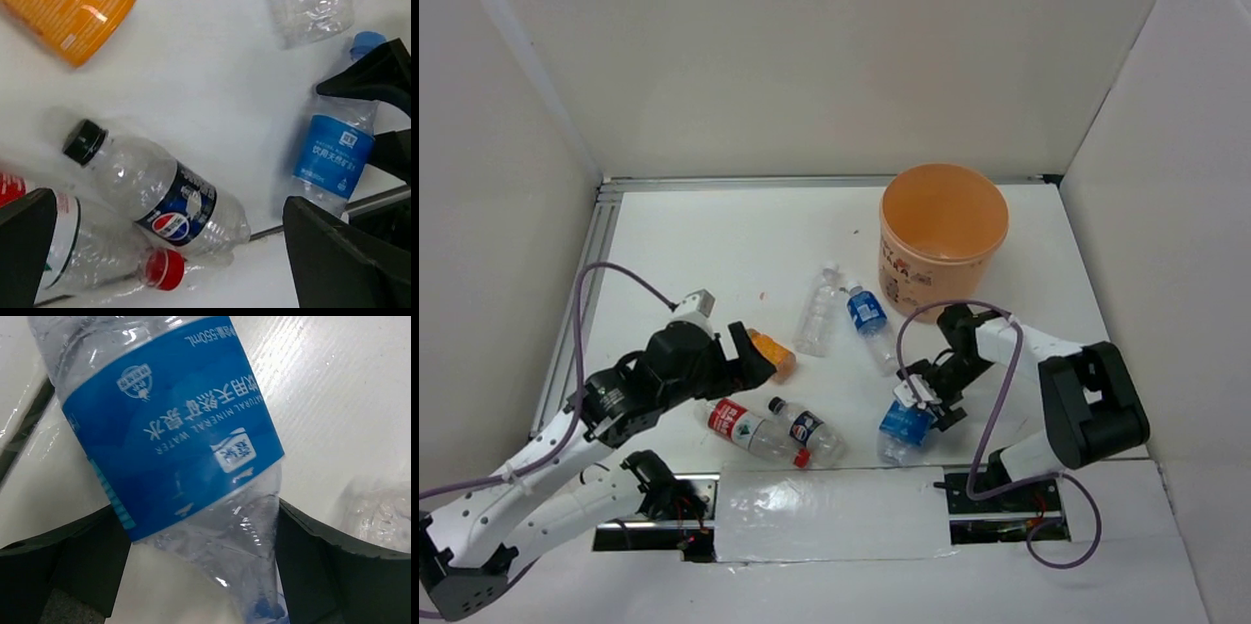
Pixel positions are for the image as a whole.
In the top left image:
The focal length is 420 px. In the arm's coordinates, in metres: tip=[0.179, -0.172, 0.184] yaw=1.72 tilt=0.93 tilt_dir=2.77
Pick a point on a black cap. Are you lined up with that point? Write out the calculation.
Black cap: pixel (86, 142)
Where the gripper would land if it went straight down: (40, 153)
Offset right in the image: about 0.024 m
Offset up in the image: about 0.010 m
Image right, in the arm's axes = (cos(yaw), sin(yaw)) = (cos(1.72), sin(1.72)) = (-0.149, 0.989)
Image up, in the arm's axes = (-sin(yaw), cos(yaw)) = (-0.989, -0.149)
Move = offset right * image right + offset up * image up = 0.024 * (-0.149, 0.989) + 0.010 * (-0.989, -0.149) = (-0.013, 0.022) m
Goal = tip + move = (0.179, -0.172) + (-0.013, 0.022) = (0.166, -0.150) m
Distance to move = sqrt((-0.013)^2 + 0.022^2) = 0.026 m
Lined up (within 0.02 m)? 0.026 >= 0.02, so no
